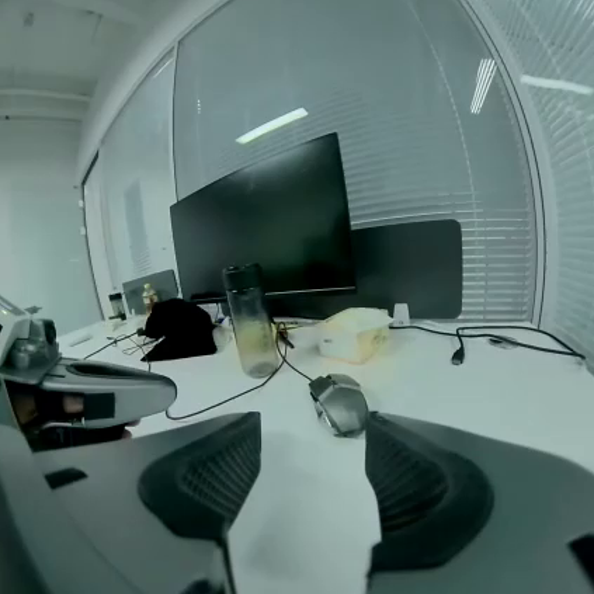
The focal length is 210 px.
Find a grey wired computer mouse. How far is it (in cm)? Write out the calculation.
Pixel: (341, 405)
Opposite edges: (317, 412), (364, 396)
Span in the image = √((364 - 317)² + (412 - 396)²) = 50 px
Real span ≈ 5.7 cm
Distance = focal length · real span / span in the image = 210 · 5.7 / 50 = 23.9 cm
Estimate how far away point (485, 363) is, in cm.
29.4
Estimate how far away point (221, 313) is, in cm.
78.4
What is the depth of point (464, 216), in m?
0.43
